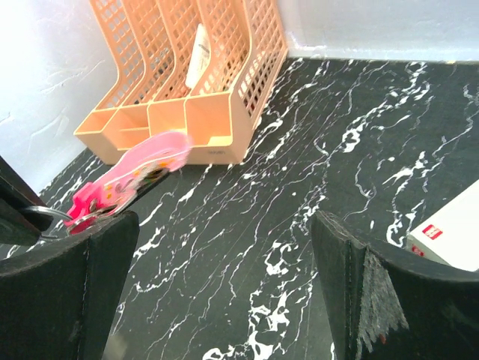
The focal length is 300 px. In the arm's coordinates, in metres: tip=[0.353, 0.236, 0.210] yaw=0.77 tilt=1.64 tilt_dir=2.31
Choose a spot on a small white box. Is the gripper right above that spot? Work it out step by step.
Small white box: pixel (446, 239)
Where the gripper would land: (306, 328)
Gap right in the picture: about 0.137 m
Gap up in the picture: about 0.042 m
Picture right, in the arm's axes = (cos(yaw), sin(yaw)) = (cos(0.77), sin(0.77)) = (0.718, 0.696)
Picture up, in the arm's axes = (-sin(yaw), cos(yaw)) = (-0.696, 0.718)
Move = gap right * picture right + gap up * picture up = 0.137 * (0.718, 0.696) + 0.042 * (-0.696, 0.718) = (0.069, 0.126) m
New position = tip + move = (0.353, 0.236) + (0.069, 0.126) = (0.422, 0.362) m
Distance to move = sqrt(0.069^2 + 0.126^2) = 0.144 m
Lined up (within 0.02 m)? 0.144 >= 0.02, so no
